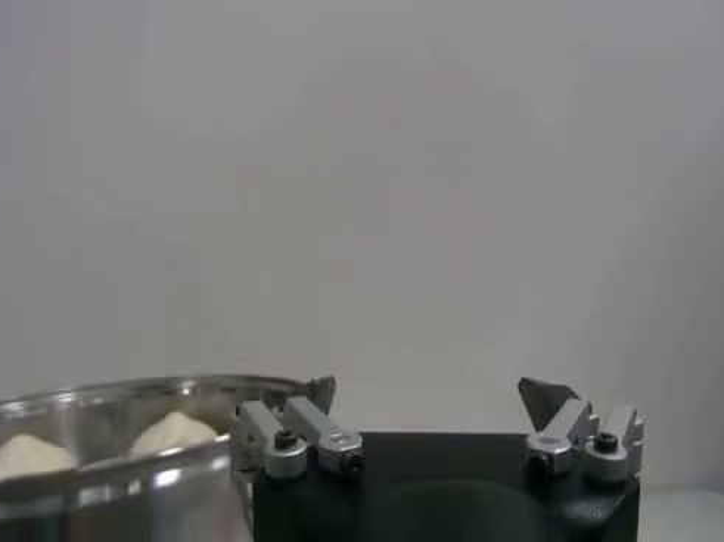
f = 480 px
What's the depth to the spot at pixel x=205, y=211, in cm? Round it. That's 58 cm.
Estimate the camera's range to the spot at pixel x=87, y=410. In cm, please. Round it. The camera is 46 cm from the spot at pixel x=87, y=410.
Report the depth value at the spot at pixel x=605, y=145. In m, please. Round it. The camera is 0.58 m from the spot at pixel x=605, y=145.
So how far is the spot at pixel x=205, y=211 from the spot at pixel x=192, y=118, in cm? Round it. approx 11 cm
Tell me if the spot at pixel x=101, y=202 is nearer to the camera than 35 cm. no
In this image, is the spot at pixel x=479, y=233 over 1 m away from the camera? no
